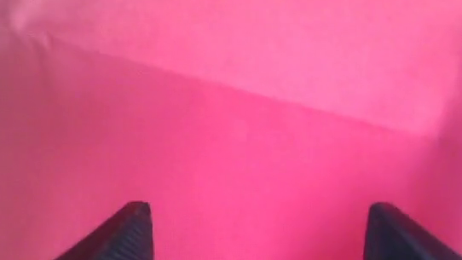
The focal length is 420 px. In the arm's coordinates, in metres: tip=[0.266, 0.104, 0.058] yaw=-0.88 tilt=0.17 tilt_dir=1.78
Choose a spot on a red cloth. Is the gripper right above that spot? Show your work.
Red cloth: at (262, 83)
Spot straight below the gripper: (281, 153)
Error right in the picture ≈ -0.009 m
Error up in the picture ≈ 0.030 m
Picture right, in the arm's axes = (cos(yaw), sin(yaw)) = (cos(-0.88), sin(-0.88)) = (0.637, -0.771)
Picture up, in the arm's axes = (-sin(yaw), cos(yaw)) = (0.771, 0.637)
Move = error right × picture right + error up × picture up = -0.009 × (0.637, -0.771) + 0.030 × (0.771, 0.637) = (0.017, 0.026) m
Goal = tip + move = (0.266, 0.104) + (0.017, 0.026) = (0.283, 0.130) m
Length of the move = √(0.017² + 0.026²) = 0.031 m
Lined up (within 0.02 m)? 0.031 ≥ 0.02, so no
